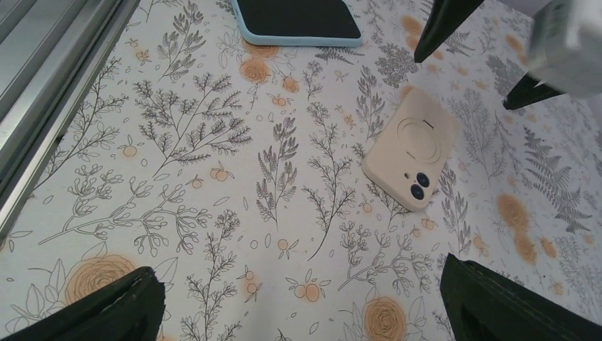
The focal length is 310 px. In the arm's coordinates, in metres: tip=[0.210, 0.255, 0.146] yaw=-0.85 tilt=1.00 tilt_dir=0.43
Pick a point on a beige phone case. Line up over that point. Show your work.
Beige phone case: at (410, 150)
Spot straight below the gripper: (228, 310)
Error right in the image ≈ 0.172 m
Error up in the image ≈ 0.163 m
Image right, in the arm's axes = (cos(yaw), sin(yaw)) = (cos(-0.85), sin(-0.85)) = (0.660, -0.751)
Image up, in the arm's axes = (-sin(yaw), cos(yaw)) = (0.751, 0.660)
Move = error right × image right + error up × image up = 0.172 × (0.660, -0.751) + 0.163 × (0.751, 0.660) = (0.236, -0.022) m
New position = tip + move = (0.210, 0.255) + (0.236, -0.022) = (0.446, 0.233) m
Distance to move = √(0.236² + (-0.022)²) = 0.237 m
Already lined up (within 0.02 m)? 0.237 ≥ 0.02, so no
